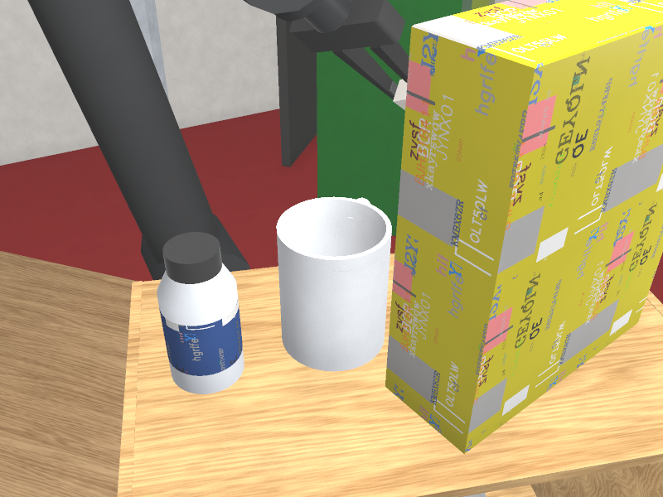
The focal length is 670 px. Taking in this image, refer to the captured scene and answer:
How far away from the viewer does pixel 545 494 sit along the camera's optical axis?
654mm

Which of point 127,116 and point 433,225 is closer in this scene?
point 433,225

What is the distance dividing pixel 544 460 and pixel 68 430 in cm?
57.4

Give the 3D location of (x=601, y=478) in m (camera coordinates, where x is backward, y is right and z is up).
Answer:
(-0.549, 0.220, -0.188)

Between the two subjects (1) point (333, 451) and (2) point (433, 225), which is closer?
(2) point (433, 225)

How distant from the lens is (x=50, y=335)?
34.53 inches

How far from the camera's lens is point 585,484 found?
57.6 cm

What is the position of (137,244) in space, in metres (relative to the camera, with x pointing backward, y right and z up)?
(-2.321, -0.669, 0.013)

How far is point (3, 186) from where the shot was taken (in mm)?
2644

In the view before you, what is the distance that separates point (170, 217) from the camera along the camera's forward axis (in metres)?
0.722

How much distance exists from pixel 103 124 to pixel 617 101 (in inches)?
19.72

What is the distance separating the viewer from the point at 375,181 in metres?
2.274

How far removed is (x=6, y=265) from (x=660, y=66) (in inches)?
37.47

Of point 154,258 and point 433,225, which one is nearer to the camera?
point 433,225

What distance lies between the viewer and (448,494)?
34.0cm

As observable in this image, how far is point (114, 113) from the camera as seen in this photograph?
63.8 centimetres

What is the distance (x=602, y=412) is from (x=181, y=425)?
236mm

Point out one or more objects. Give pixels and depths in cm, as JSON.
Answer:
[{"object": "box", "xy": [523, 203], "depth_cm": 27.4}, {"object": "mug", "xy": [333, 288], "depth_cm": 37.0}, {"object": "bottle", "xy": [200, 315], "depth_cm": 35.7}]
